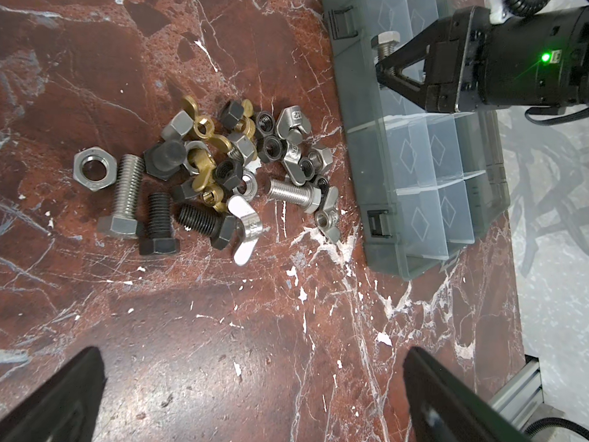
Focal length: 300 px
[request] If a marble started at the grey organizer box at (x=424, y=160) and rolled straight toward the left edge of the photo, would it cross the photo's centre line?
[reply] yes
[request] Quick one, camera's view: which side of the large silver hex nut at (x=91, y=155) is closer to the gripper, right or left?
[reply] right
